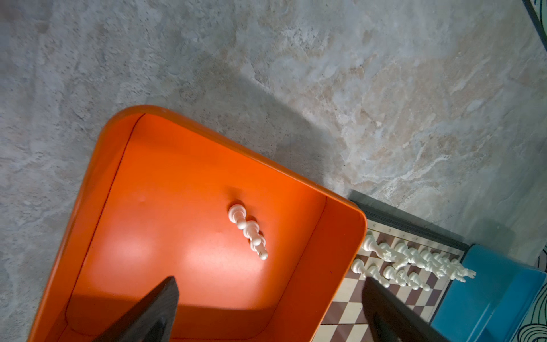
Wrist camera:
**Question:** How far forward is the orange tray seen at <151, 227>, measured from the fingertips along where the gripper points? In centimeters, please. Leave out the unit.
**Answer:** 5.9

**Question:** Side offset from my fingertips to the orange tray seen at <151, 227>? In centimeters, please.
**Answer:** 9.2 left

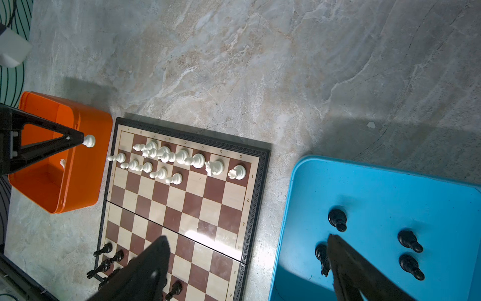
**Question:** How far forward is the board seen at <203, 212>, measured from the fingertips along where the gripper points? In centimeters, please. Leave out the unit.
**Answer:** 12.2

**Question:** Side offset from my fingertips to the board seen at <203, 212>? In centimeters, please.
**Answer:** 6.2 left

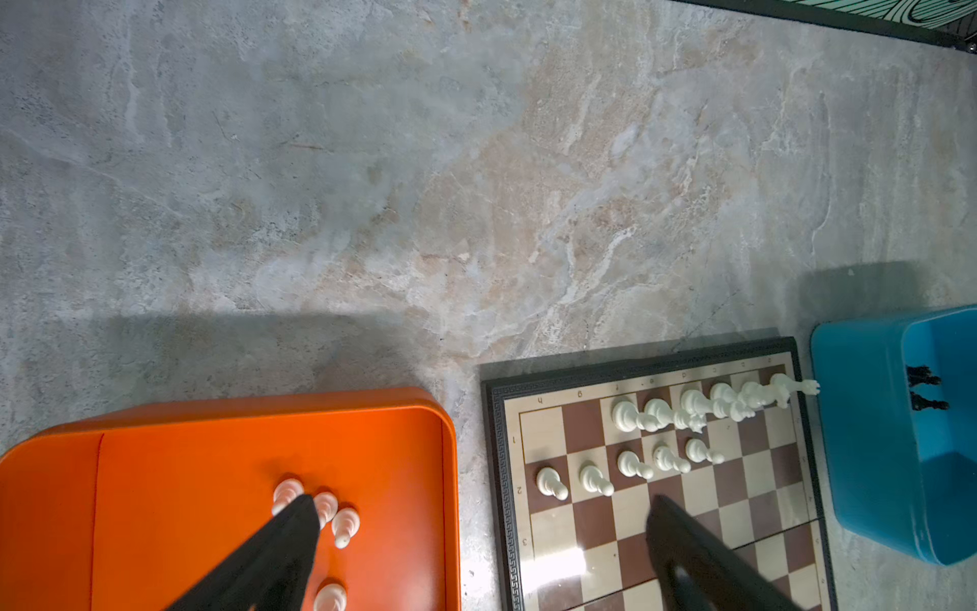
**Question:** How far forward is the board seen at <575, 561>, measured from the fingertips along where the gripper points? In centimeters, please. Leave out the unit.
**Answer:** 7.6

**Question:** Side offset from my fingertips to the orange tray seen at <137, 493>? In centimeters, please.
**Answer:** 18.5 left

